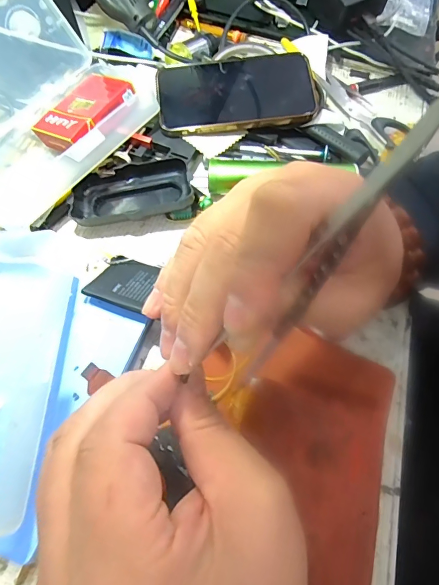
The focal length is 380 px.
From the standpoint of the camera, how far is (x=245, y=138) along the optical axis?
1.276 feet

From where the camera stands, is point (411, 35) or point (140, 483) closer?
point (140, 483)

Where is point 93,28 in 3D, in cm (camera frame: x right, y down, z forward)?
(-16.3, -34.3, 47.0)

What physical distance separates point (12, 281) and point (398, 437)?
321 mm

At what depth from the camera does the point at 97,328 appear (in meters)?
0.305

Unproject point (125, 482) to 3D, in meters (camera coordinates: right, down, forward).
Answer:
(-0.028, 0.057, 0.127)

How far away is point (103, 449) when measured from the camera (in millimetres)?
133

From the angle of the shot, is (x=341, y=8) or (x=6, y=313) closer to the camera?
(x=6, y=313)

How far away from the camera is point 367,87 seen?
0.433m

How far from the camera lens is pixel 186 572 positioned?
0.123 metres

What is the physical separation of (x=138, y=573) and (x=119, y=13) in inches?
17.89

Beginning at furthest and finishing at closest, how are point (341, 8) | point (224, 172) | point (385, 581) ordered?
point (341, 8), point (224, 172), point (385, 581)

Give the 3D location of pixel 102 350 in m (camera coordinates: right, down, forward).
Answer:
(-0.086, 0.041, 0.299)

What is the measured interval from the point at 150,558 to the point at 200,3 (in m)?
0.571

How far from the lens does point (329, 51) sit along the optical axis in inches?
17.71

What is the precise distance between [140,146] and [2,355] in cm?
21.9

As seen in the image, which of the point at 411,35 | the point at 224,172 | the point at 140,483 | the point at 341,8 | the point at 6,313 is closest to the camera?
the point at 140,483

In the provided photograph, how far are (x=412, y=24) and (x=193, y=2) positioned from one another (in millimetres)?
298

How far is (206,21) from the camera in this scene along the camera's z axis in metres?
0.476

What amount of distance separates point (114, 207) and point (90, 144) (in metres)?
0.062

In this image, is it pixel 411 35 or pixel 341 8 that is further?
pixel 411 35

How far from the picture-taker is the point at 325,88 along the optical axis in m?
0.419

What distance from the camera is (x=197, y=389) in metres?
0.175
